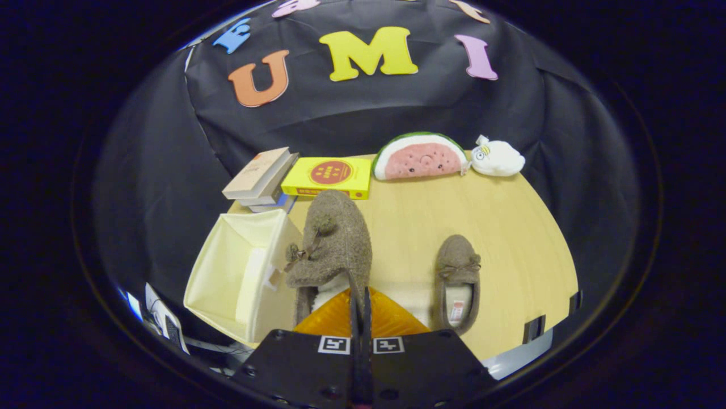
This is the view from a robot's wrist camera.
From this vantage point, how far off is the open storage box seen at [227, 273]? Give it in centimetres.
28.6 centimeters

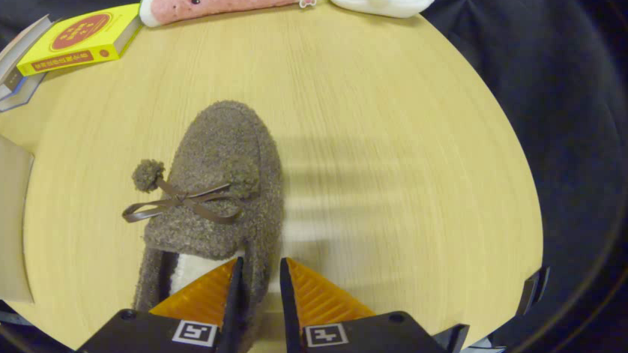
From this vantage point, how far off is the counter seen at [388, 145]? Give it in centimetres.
23.2 centimeters

